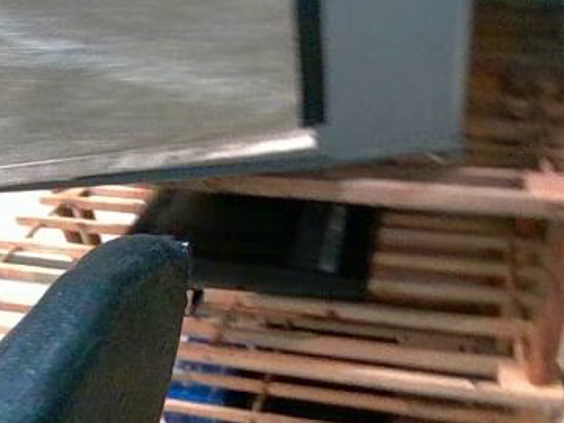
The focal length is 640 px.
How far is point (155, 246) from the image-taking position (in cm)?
9.1

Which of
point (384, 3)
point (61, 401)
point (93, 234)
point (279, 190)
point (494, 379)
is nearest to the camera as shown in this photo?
point (61, 401)

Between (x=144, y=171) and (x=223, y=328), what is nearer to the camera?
(x=144, y=171)

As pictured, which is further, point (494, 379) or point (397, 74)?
point (494, 379)

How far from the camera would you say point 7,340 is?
0.234 feet

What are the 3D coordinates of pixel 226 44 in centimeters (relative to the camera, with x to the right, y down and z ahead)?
(-3.3, -10.1, 38.9)

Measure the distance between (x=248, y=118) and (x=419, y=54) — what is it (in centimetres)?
11.7

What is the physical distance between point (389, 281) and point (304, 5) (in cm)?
32.6

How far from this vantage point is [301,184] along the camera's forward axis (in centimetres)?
43.4

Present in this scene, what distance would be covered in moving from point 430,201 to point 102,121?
22.7 cm

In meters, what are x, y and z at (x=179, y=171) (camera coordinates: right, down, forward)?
(-0.070, -0.028, 0.448)

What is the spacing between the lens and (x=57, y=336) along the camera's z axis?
0.070 meters

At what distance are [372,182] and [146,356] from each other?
1.143ft

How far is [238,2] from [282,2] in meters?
0.026

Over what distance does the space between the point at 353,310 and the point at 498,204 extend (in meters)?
0.227

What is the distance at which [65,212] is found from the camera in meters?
0.841

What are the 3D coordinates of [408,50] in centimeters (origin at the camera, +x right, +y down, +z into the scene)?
(7.6, -9.7, 37.4)

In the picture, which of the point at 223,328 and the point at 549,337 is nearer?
the point at 549,337

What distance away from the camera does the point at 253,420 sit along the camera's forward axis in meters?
0.717

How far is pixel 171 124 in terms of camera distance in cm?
43.0

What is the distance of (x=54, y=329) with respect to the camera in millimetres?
71

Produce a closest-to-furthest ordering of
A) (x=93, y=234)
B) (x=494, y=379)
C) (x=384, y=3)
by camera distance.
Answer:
(x=384, y=3) < (x=494, y=379) < (x=93, y=234)

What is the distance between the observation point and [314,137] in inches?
16.35
